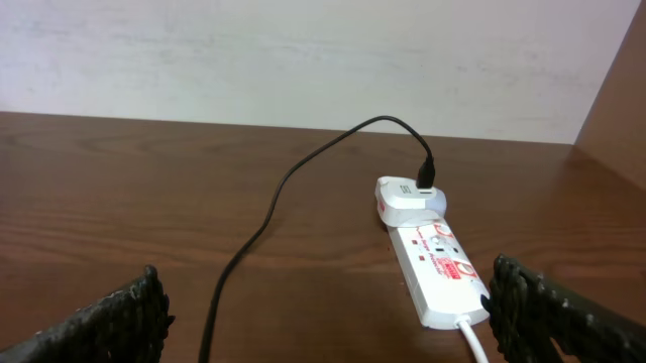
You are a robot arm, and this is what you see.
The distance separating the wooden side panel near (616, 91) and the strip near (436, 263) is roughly 21.0 inches.
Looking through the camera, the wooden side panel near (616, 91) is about 22.1 inches away.
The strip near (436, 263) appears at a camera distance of 11.8 inches.
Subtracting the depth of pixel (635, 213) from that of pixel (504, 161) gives 4.3 inches.
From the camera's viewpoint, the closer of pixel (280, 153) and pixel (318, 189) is pixel (318, 189).
